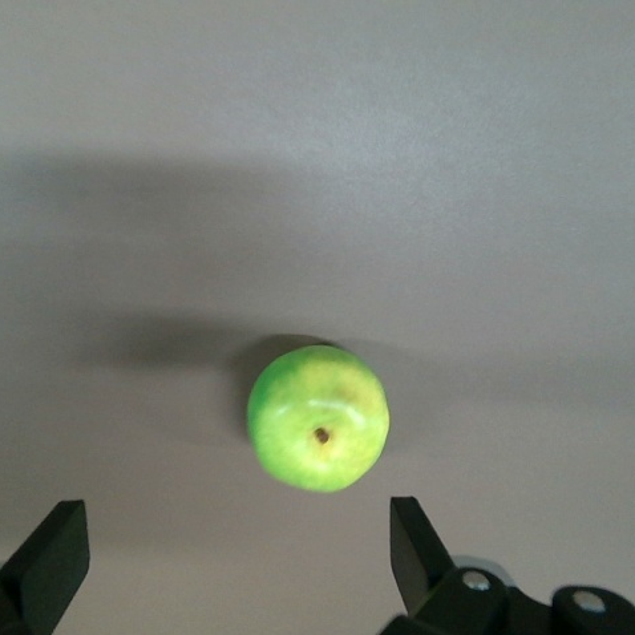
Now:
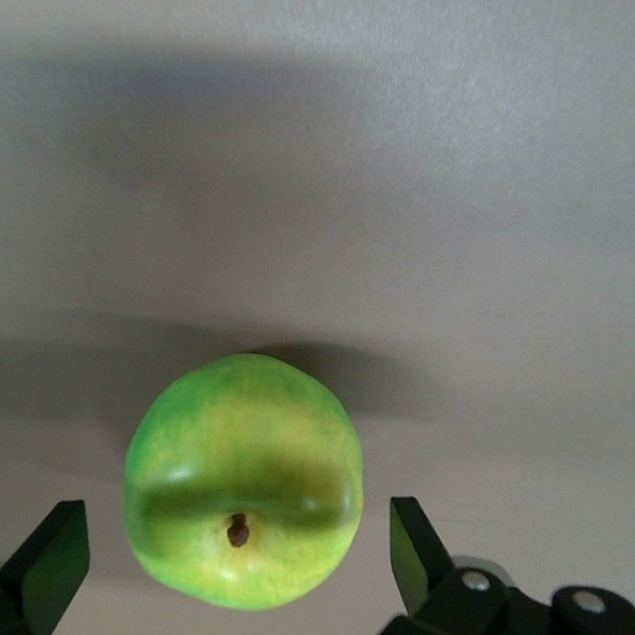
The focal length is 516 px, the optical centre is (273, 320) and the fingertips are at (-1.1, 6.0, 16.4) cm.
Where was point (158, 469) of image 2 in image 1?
[278, 400]
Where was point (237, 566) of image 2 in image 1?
[322, 457]
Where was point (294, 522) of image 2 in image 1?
[353, 426]
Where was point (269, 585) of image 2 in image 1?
[341, 466]
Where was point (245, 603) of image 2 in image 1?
[328, 482]
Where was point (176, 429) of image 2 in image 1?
[285, 379]
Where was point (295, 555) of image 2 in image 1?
[355, 445]
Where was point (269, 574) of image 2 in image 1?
[341, 459]
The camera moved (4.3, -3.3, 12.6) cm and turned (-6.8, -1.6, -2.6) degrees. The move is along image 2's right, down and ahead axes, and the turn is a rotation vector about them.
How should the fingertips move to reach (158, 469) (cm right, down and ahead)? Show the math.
Same point in image 1: (278, 400)
Lens distortion: small
With the camera's turn undone = (278, 400) rotated by (6.8, 1.6, 2.6) degrees = (290, 339)
Parallax in x = 290 - 158 = 132 px
Pixels from centre = 290 - 273 = 17 px
Depth = (focal length * move right - pixels from centre * move ahead) / parallax = (516 * 4.3 - 17 * 12.6) / 132 = (2218.8 - 214.2) / 132 = 2004.6 / 132 = 15.2 cm
Right of the camera = (x - centre x) * depth / focal length = (158 - 273) * 15.2 / 516 = -3.4 cm
Down from the camera = (y - centre y) * depth / focal length = (469 - 320) * 15.2 / 516 = 4.4 cm
From the fingertips = (right, down, depth) - fingertips = (-3.4, 4.4, 15.2) - (-1.1, 6.0, 16.4) = (-2.3, -1.6, -1.2) cm
Between the fingers? maybe
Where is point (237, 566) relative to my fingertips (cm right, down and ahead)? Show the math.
Same point in image 1: (322, 457)
Lens distortion: small
With the camera's turn undone = (322, 457) rotated by (6.8, 1.6, 2.6) degrees = (330, 396)
Parallax in y = 396 - 566 = -170 px
Pixels from centre = 396 - 320 = 76 px
Depth = (focal length * move down - pixels from centre * move ahead) / parallax = (516 * (-3.3) - 76 * 12.6) / (-170) = (-1702.8 - 957.6) / (-170) = -2660.4 / (-170) = 15.6 cm
Right of the camera = (x - centre x) * depth / focal length = (237 - 273) * 15.6 / 516 = -1.1 cm
Down from the camera = (y - centre y) * depth / focal length = (566 - 320) * 15.6 / 516 = 7.4 cm
From the fingertips = (right, down, depth) - fingertips = (-1.1, 7.4, 15.6) - (-1.1, 6.0, 16.4) = (0.0, 1.4, -0.8) cm
Between the fingers? maybe
